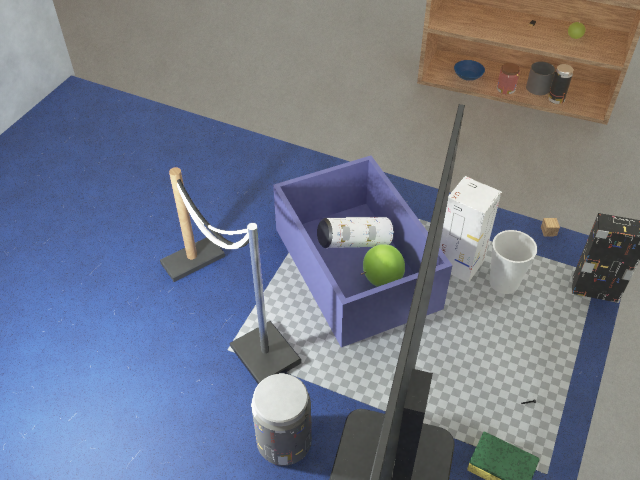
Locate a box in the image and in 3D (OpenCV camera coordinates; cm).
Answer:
[608,258], at (48.6, 3.1, 122.3)

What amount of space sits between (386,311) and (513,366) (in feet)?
0.752

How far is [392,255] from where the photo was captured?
1.269 m

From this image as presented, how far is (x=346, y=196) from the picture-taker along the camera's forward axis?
1.421 meters

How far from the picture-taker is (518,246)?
1293 millimetres

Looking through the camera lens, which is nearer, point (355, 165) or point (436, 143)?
point (355, 165)

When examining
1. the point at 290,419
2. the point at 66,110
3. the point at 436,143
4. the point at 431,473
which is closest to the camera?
the point at 290,419

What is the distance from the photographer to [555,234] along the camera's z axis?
1.403 m

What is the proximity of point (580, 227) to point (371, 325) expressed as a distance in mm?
1375

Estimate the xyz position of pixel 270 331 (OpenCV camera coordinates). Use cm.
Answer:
(-8.4, 15.6, 123.8)

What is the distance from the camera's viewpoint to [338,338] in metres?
1.232

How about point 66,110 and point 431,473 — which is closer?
point 431,473

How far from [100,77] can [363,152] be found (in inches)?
44.65

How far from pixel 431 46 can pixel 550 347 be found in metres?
1.894

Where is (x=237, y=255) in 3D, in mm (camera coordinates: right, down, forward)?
(-156, 29, 1375)

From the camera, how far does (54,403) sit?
1165 mm

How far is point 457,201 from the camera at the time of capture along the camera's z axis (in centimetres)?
121.2

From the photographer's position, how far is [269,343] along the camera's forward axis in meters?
1.222
